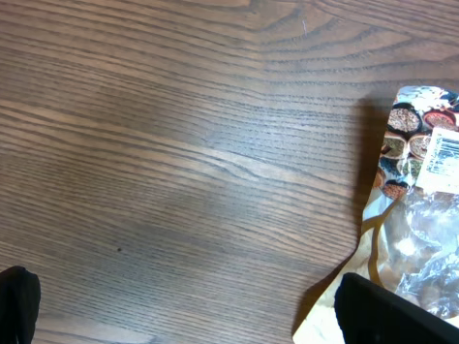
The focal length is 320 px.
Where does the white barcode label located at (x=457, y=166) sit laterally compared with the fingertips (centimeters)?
18.3 centimeters to the right
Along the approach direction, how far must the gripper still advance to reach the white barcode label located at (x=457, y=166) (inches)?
4.7 inches
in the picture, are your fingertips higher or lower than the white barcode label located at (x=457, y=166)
lower
